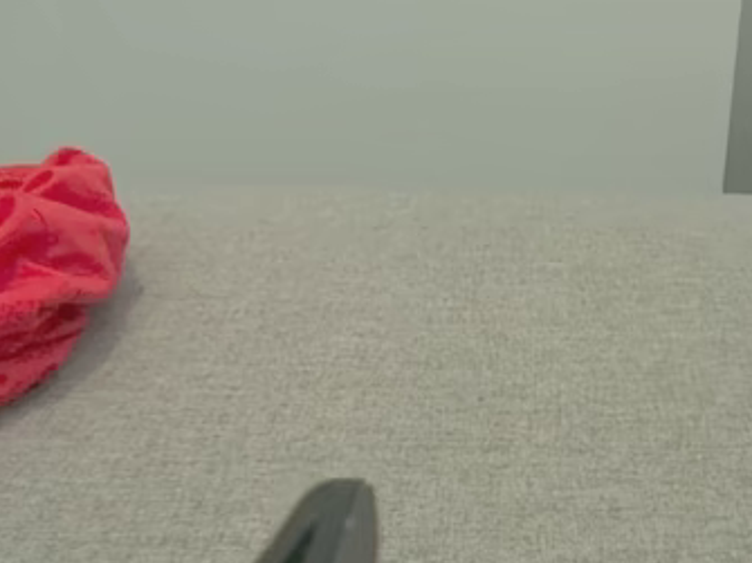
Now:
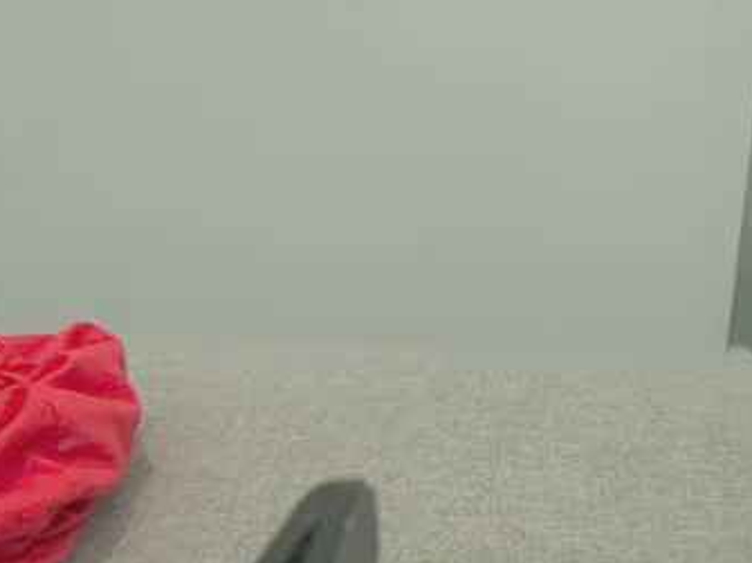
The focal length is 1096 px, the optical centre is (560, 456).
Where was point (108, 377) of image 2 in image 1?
[95, 195]
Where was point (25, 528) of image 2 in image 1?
[19, 325]
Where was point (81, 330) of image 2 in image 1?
[68, 154]
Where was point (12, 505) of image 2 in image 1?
[5, 301]
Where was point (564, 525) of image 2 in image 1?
[545, 330]
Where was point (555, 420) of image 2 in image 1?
[539, 242]
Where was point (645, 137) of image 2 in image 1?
out of view
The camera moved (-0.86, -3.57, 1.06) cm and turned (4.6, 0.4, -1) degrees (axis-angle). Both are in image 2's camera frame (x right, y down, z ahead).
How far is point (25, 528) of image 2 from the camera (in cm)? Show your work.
Same point in image 1: (19, 325)
Lens distortion: small
With the camera's turn undone = (19, 325) rotated by (-4.6, -0.4, 1) degrees = (15, 404)
Disparity in y = 404 − 528 = -124 px
Pixels from centre = 404 − 456 = -52 px
Depth = (focal length × move down − pixels from centre × move ahead) ÷ disparity = (1096 × (-3.57) − (-52) × 1.06) ÷ (-124) = (-3912.72 − (-55.12)) ÷ (-124) = -3857.6 ÷ (-124) = 31.1 cm
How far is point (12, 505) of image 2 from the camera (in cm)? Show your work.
Same point in image 1: (5, 301)
Lens distortion: small
With the camera's turn undone = (5, 301) rotated by (-4.6, -0.4, 1) degrees = (2, 380)
Disparity in y = 380 − 505 = -125 px
Pixels from centre = 380 − 456 = -76 px
Depth = (focal length × move down − pixels from centre × move ahead) ÷ disparity = (1096 × (-3.57) − (-76) × 1.06) ÷ (-125) = (-3912.72 − (-80.56)) ÷ (-125) = -3832.16 ÷ (-125) = 30.7 cm
